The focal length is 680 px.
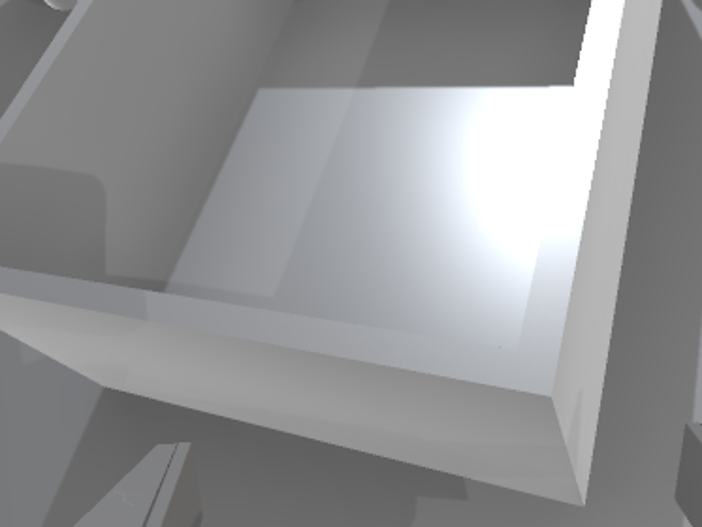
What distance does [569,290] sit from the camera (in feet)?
0.327

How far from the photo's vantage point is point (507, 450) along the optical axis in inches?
5.06

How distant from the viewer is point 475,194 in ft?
0.665

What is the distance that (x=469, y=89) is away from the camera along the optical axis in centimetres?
22.4

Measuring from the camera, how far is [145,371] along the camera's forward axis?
6.76 inches

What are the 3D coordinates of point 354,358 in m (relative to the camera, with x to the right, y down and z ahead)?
(0.001, 0.015, 0.106)

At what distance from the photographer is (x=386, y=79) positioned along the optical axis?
240mm

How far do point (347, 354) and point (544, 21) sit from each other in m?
0.168

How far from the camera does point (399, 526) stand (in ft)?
0.544

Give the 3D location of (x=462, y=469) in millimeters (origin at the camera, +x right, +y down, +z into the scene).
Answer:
(26, 48, 159)

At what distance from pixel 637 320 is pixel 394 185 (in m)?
0.083

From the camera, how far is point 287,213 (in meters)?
0.224

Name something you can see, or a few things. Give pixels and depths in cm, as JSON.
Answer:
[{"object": "bin", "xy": [332, 179], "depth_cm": 22.5}]
